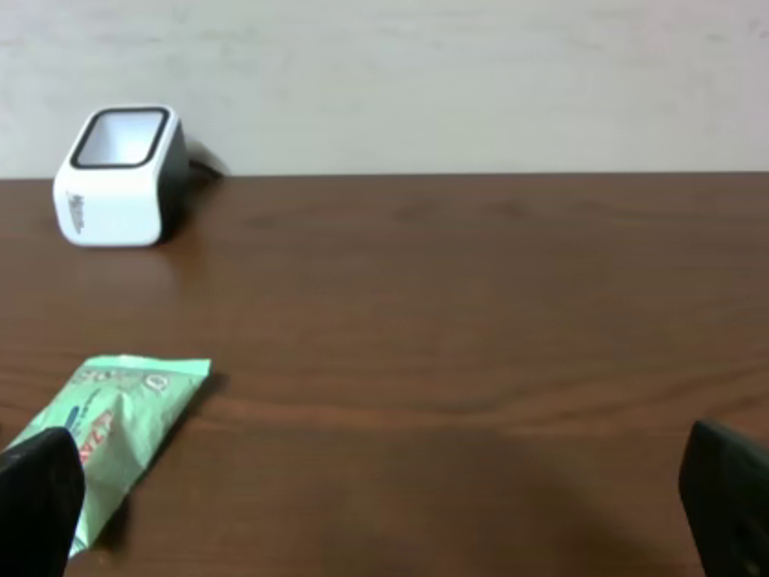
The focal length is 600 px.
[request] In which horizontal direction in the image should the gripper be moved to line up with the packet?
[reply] left
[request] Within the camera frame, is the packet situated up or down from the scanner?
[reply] down
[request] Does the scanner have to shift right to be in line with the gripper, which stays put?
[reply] Yes.
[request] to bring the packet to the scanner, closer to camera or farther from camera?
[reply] farther
